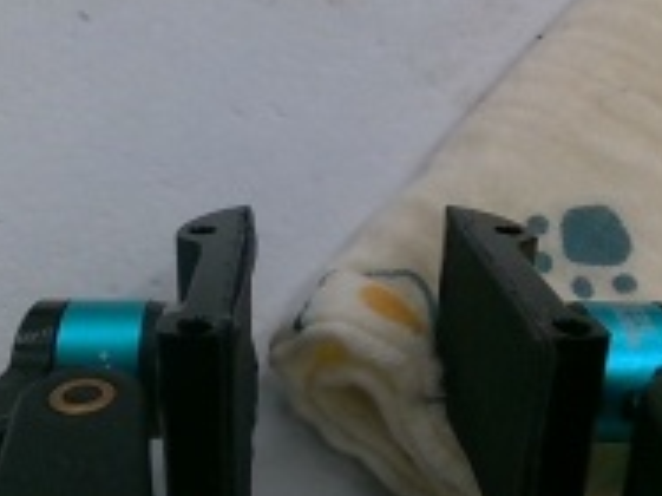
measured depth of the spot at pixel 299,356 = 9 centimeters
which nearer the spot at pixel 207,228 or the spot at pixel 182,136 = the spot at pixel 207,228
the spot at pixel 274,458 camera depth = 10 centimeters
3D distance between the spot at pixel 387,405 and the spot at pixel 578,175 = 4 centimeters
